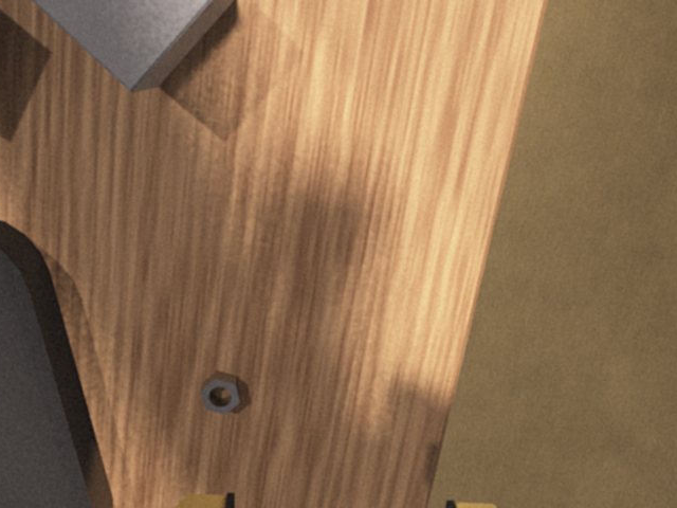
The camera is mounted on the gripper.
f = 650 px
**Depth-wise, which is further back, the spot at pixel (543, 179) or the nut at (217, 401)?
1) the spot at pixel (543, 179)
2) the nut at (217, 401)**
1) the spot at pixel (543, 179)

**how far away is the spot at pixel (11, 433) from the camera in this shot
1) 23.5 cm
2) 5.4 cm
3) 14.4 cm
4) 8.8 cm**
1) 23.5 cm

**Between the spot at pixel (520, 448) and the nut at (217, 401), what's the distance?
1) 63.5 cm
2) 94.8 cm**
2) 94.8 cm

**Give me the depth of the spot at pixel (30, 440).
1) 23.6 cm
2) 11.0 cm
3) 108.3 cm
4) 50.6 cm**
1) 23.6 cm

**How far does the camera sit from the spot at pixel (635, 259)?
1) 378.9 cm
2) 155.8 cm
3) 242.9 cm
4) 99.9 cm**
4) 99.9 cm

**How far away from the viewer does the spot at pixel (111, 422) sit?
1) 83.3 cm
2) 44.7 cm
3) 24.0 cm**
3) 24.0 cm

